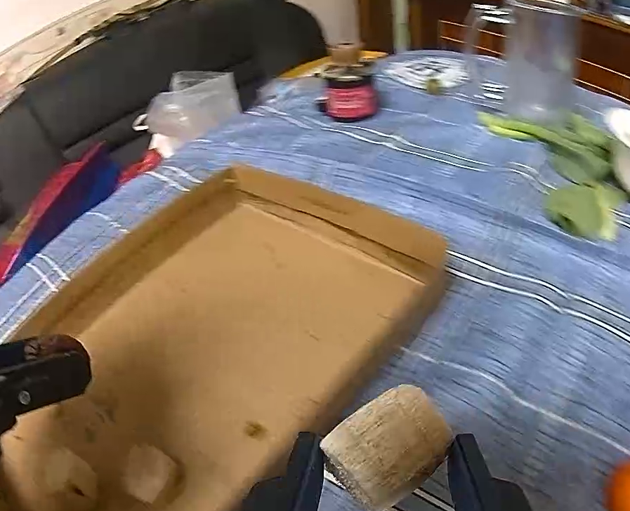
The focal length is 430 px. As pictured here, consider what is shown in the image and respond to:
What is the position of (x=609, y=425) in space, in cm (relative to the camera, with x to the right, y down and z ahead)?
(15.0, 8.3, 17.0)

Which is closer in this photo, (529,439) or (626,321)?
(529,439)

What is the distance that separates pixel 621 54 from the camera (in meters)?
0.67

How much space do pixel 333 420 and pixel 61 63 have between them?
49.80 inches

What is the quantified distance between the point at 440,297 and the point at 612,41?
33.46 inches

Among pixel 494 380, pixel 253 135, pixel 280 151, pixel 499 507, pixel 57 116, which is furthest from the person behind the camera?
pixel 57 116

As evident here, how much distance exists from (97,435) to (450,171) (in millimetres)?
340

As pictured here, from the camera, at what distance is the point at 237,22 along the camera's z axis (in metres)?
1.17

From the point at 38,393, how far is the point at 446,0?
127.0cm

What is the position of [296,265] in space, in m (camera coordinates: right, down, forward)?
(-0.013, 0.007, 0.296)

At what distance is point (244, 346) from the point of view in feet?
0.82

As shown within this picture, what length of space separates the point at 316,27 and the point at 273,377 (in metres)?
1.39

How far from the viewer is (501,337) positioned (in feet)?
0.73

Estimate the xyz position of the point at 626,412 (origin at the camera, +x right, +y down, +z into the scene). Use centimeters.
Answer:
(16.4, 7.8, 17.3)

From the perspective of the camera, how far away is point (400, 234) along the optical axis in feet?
0.85

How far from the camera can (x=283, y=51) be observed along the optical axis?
1.26m

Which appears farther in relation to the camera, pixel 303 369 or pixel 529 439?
pixel 303 369

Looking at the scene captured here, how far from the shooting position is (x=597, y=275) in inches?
9.71

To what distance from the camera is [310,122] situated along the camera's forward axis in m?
0.48

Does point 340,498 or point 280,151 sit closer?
point 340,498

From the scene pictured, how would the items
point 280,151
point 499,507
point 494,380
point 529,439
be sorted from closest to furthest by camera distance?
point 499,507 < point 529,439 < point 494,380 < point 280,151

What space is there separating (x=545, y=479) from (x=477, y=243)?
17.2cm

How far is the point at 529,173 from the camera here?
1.115ft
